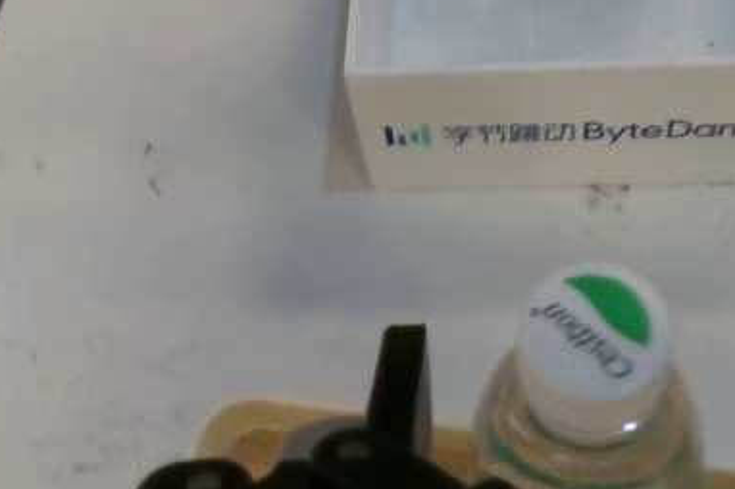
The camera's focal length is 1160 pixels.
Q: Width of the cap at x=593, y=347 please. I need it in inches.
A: 1.2
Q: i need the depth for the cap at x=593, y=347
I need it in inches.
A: 9.1
